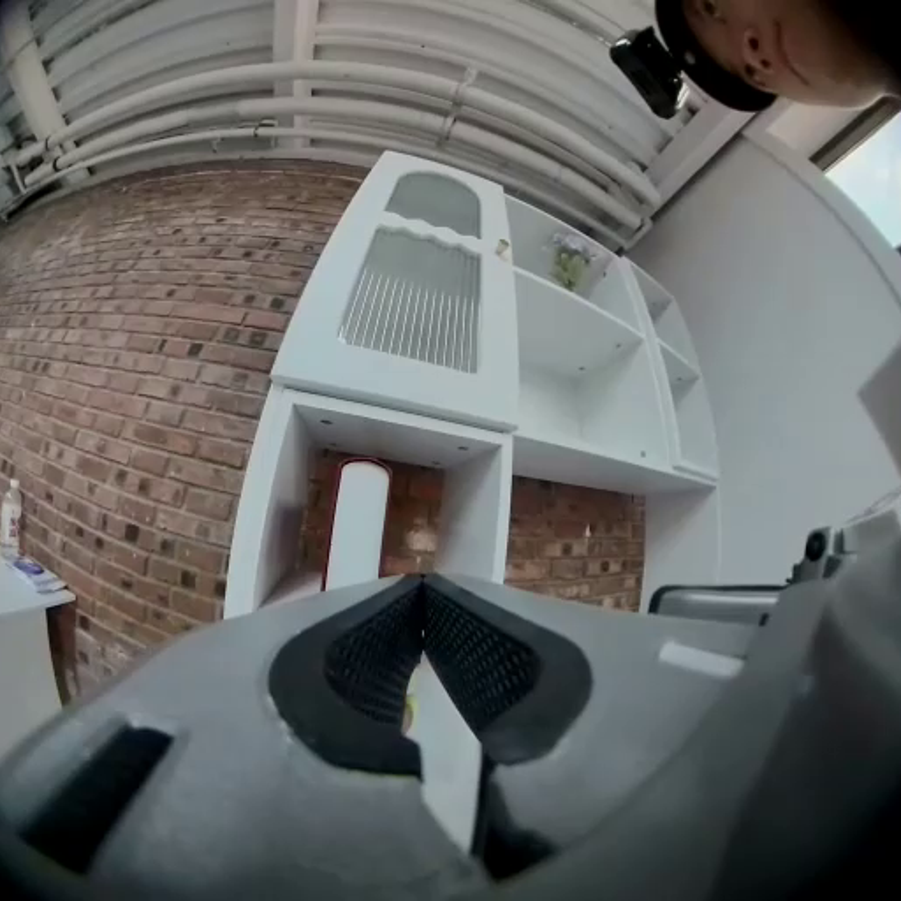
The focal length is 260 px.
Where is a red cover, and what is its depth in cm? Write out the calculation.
Location: (354, 523)
Edge pixels: (331, 522), (382, 529)
Apparent span = sqrt((382 - 331)**2 + (529 - 522)**2) = 51 px
Real span ~ 4.7 cm
Depth = focal length * real span / apparent span = 260 * 4.7 / 51 = 24.0 cm
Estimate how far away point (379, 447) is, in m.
0.44
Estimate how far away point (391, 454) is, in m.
0.48
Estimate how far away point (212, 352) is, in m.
0.56
